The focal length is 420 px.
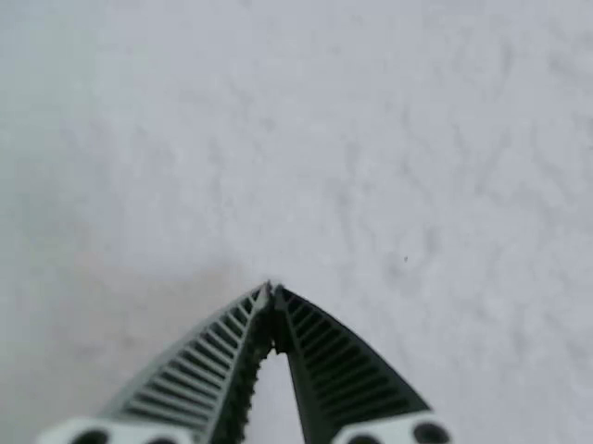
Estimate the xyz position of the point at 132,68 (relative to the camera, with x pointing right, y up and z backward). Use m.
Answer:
(-0.078, 0.074, -0.199)

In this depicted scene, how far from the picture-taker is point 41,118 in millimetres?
198

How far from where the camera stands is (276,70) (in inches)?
7.60

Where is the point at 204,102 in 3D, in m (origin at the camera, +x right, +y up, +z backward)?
(-0.043, 0.057, -0.193)

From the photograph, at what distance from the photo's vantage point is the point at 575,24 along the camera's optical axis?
184 mm

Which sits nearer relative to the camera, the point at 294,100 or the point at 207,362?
the point at 207,362

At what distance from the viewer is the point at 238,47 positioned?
0.20 meters

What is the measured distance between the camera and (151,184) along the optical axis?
0.19 meters

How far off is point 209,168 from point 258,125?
0.097 feet

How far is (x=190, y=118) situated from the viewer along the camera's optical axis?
192 mm

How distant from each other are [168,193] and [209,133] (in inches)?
1.30

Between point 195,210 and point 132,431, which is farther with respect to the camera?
point 195,210

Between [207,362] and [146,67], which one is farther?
[146,67]

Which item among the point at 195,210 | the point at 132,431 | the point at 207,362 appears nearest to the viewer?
the point at 132,431

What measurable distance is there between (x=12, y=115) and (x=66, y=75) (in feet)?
0.10

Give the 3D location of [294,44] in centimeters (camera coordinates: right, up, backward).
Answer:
(-0.1, 8.4, -19.4)

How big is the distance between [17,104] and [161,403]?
18.4 centimetres

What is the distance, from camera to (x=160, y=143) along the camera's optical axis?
0.19 metres

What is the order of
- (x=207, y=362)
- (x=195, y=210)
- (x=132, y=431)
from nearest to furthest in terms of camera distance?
(x=132, y=431), (x=207, y=362), (x=195, y=210)

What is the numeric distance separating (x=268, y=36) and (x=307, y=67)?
0.02 m

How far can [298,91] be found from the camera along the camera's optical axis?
191 millimetres

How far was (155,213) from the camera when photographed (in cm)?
18.5

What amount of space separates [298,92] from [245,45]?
34 millimetres
